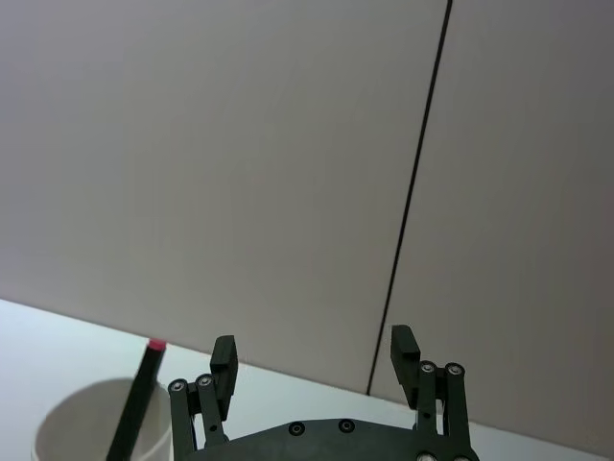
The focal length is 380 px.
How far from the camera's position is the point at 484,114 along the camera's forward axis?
0.33m

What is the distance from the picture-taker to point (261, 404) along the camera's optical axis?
1.460ft

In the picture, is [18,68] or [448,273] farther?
[18,68]

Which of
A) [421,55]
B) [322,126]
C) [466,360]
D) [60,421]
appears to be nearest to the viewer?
[60,421]

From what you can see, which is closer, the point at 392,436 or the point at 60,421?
the point at 392,436

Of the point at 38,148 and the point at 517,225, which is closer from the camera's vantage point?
the point at 517,225

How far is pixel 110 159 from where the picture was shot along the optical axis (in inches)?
17.55

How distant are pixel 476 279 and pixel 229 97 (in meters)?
0.31

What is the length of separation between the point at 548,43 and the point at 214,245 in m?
0.38

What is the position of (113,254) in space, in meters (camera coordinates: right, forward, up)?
(-0.251, 0.495, -0.032)

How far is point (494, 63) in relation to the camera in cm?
31.2

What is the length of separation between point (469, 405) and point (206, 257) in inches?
13.86

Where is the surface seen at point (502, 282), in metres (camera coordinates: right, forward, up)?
(0.196, 0.372, -0.051)

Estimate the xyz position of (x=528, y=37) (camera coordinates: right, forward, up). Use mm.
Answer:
(179, 299, 154)

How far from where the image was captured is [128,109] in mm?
417

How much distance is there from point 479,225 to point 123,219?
1.343ft

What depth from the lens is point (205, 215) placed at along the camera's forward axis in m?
0.44

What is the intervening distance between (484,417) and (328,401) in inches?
7.10

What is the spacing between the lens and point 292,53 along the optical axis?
0.35 meters

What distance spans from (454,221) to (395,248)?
0.207ft

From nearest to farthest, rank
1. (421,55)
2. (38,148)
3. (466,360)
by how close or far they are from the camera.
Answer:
1. (421,55)
2. (466,360)
3. (38,148)

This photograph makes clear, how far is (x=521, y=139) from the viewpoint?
325 millimetres

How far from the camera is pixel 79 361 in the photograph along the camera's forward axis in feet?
1.56
